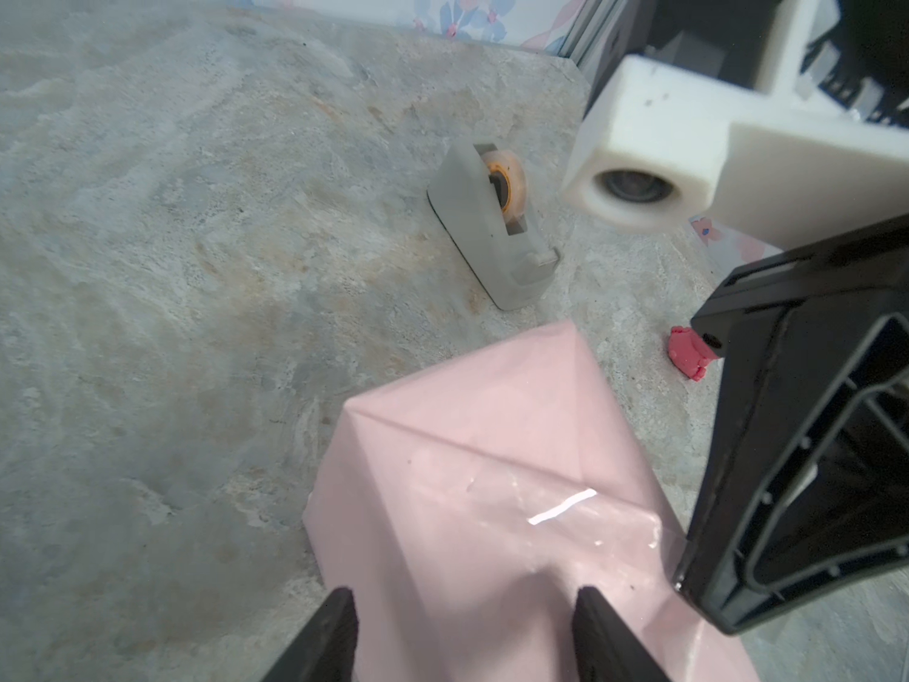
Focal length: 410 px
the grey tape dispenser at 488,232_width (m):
0.061
